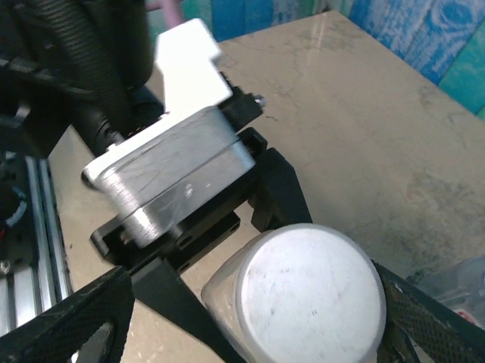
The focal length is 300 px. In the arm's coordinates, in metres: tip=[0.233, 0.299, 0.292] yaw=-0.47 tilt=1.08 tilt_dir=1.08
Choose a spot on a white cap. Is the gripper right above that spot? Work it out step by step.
White cap: pixel (311, 302)
Going straight down, the gripper lands at: (247, 280)
Gap right in the picture ≈ 0.016 m
Gap up in the picture ≈ -0.010 m
Picture right, in the arm's axes = (cos(yaw), sin(yaw)) = (cos(-0.47), sin(-0.47)) = (0.892, -0.453)
Picture up, in the arm's axes = (-sin(yaw), cos(yaw)) = (0.453, 0.892)
Move = gap right × picture right + gap up × picture up = 0.016 × (0.892, -0.453) + (-0.010) × (0.453, 0.892) = (0.010, -0.016) m
New position = tip + move = (0.233, 0.299) + (0.010, -0.016) = (0.243, 0.283) m
Length of the move = √(0.010² + (-0.016)²) = 0.019 m
Lined up (within 0.02 m)? 0.019 < 0.02, so yes
